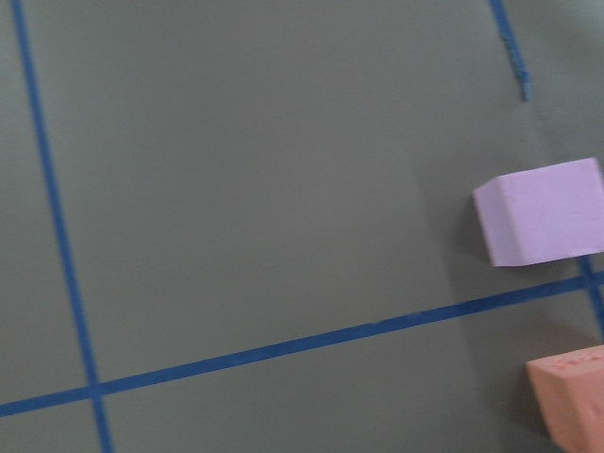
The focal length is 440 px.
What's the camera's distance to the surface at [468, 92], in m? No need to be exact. From the lens, the surface at [468, 92] is about 0.36 m away.
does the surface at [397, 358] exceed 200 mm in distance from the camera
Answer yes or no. Yes
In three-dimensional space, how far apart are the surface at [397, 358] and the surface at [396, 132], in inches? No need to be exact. The direct distance between the surface at [397, 358] and the surface at [396, 132] works out to 7 in.
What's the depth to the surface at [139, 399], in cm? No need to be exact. The estimated depth of the surface at [139, 399] from the camera is 36 cm.
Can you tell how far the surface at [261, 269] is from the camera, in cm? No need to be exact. The camera is separated from the surface at [261, 269] by 36 cm.
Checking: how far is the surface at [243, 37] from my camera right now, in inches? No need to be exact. The depth of the surface at [243, 37] is 15 in.
